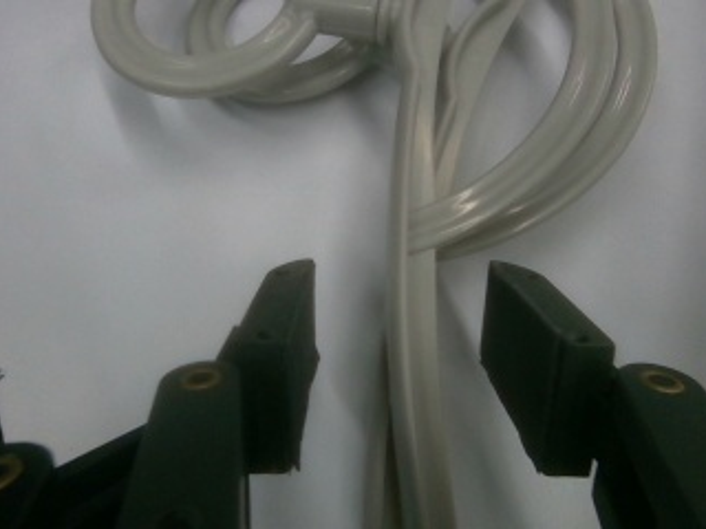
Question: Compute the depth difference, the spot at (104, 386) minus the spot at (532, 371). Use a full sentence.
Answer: Seen from the camera, the spot at (104, 386) lies further off than the spot at (532, 371) by about 4 cm.

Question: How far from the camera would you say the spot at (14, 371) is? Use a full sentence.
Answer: The distance between the lens and the spot at (14, 371) is 12 cm.

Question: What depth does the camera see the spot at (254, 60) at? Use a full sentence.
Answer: The distance between the lens and the spot at (254, 60) is 12 cm.

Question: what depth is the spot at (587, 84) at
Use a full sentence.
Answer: The spot at (587, 84) is at a depth of 12 cm.

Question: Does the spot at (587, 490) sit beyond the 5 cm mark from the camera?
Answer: yep

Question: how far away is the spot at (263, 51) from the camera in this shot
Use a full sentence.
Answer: The camera sees the spot at (263, 51) at a depth of 12 cm.

